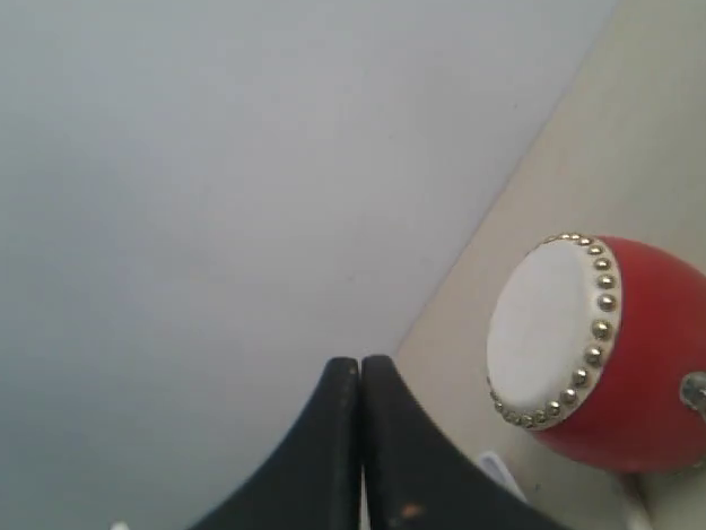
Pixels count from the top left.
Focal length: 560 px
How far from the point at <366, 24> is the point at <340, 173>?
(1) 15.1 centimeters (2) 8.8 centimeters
(1)
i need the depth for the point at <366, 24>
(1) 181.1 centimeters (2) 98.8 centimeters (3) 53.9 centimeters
(3)
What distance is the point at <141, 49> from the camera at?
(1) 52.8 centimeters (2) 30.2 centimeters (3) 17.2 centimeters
(1)
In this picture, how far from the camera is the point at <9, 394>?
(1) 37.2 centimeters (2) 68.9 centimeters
(2)
